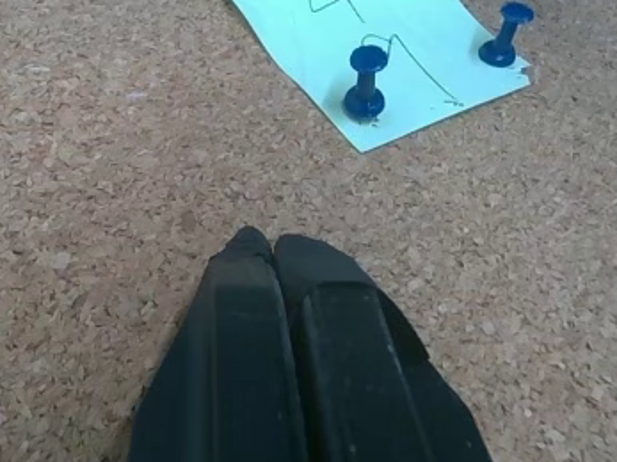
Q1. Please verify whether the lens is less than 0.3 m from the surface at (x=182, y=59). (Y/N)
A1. Y

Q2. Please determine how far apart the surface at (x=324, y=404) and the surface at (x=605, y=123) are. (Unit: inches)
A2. 4.4 in

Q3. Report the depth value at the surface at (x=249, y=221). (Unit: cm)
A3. 11.5 cm

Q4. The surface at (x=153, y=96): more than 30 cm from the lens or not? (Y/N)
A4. N

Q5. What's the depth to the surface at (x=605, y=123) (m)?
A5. 0.152 m

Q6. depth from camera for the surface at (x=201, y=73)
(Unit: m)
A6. 0.136 m

